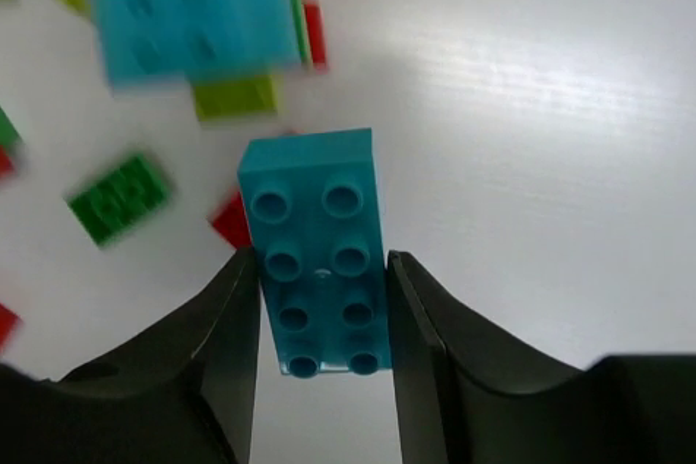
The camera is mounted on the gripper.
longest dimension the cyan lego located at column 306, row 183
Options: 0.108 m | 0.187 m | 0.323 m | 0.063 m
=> 0.063 m
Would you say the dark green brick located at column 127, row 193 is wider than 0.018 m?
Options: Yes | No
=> Yes
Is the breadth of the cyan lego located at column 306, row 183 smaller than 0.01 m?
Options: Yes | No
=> No
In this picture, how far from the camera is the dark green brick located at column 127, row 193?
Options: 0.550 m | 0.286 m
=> 0.286 m
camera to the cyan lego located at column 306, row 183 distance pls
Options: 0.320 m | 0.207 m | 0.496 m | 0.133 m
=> 0.133 m
